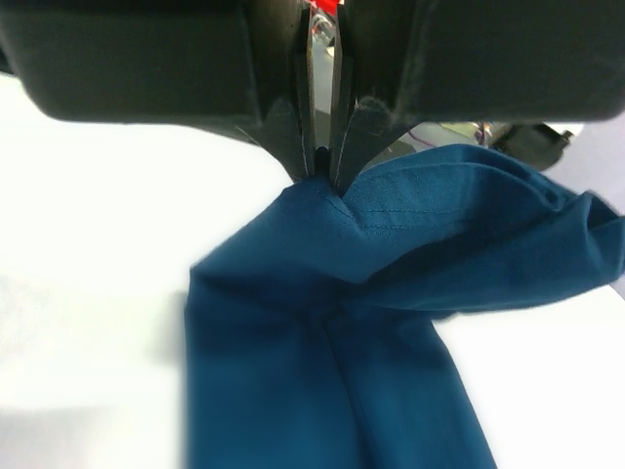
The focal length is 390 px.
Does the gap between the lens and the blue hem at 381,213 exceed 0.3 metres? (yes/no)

No

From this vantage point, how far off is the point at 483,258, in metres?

0.183 metres

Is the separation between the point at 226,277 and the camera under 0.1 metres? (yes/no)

No

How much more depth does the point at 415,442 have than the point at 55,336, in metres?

0.041 metres

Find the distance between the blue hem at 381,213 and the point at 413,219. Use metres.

0.020 metres

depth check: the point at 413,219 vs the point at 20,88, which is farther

The point at 20,88

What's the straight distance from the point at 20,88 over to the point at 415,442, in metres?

0.357 metres

